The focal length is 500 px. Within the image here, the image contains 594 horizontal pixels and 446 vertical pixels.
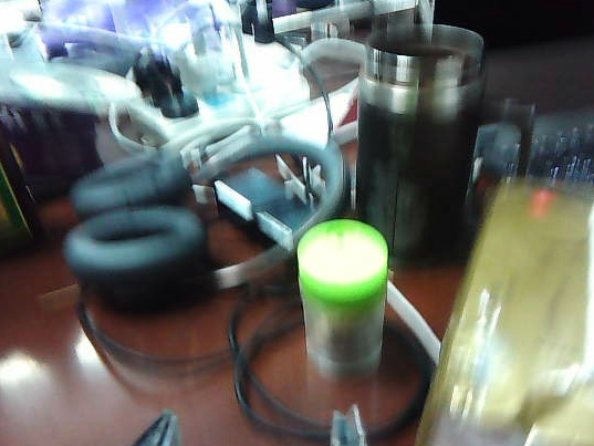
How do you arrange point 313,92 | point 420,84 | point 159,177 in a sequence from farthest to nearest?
point 313,92
point 159,177
point 420,84

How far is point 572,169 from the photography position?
46.0 cm

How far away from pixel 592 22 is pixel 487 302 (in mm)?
293

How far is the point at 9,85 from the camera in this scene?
449 millimetres

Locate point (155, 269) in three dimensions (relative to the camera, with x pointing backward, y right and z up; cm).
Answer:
(-33.5, -9.4, -3.1)

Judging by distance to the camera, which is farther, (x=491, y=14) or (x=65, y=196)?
(x=65, y=196)

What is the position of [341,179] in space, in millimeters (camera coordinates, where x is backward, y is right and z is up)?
(-392, 34, 34)

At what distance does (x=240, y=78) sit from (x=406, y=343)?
16.55 inches

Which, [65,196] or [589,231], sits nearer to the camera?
[589,231]

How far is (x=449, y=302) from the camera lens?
13.95 inches

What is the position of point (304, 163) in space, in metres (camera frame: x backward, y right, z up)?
(-0.454, 0.007, 0.054)

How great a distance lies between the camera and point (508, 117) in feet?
1.078

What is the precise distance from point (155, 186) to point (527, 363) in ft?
0.985

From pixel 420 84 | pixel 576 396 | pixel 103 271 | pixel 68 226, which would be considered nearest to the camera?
pixel 576 396

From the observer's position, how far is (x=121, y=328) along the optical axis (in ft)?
1.152

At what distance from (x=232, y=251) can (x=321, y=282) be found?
16.1 cm

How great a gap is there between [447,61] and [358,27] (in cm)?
67.5

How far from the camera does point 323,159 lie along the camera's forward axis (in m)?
0.423

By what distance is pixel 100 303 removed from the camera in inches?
14.63

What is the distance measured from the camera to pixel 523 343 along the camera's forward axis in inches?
8.09

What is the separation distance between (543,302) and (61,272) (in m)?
0.349

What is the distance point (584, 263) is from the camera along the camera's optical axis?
0.778 feet

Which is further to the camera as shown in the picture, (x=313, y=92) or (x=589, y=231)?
(x=313, y=92)
